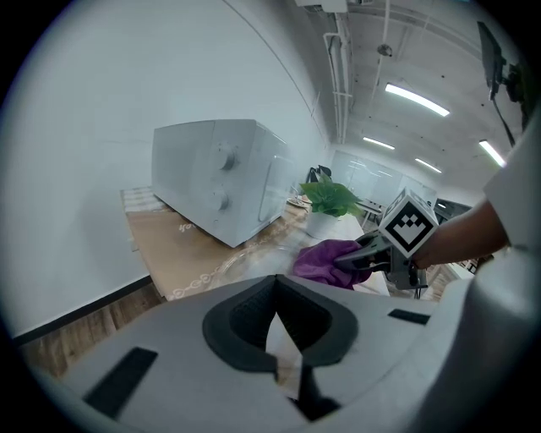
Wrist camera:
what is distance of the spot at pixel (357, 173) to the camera I'd say 182.9 inches.
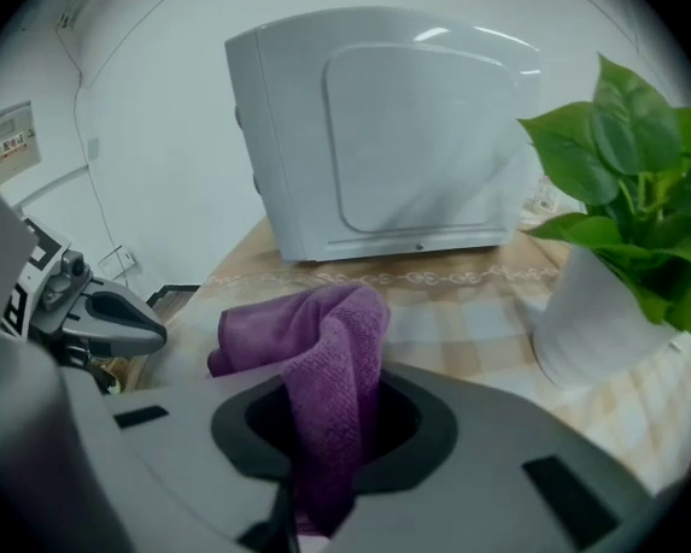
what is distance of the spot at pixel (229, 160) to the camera I'd say 28.9 inches.
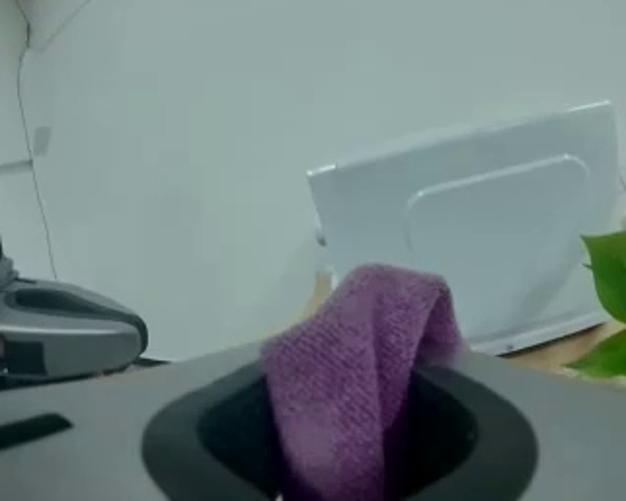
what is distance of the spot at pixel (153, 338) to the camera I'd say 68.5 inches.
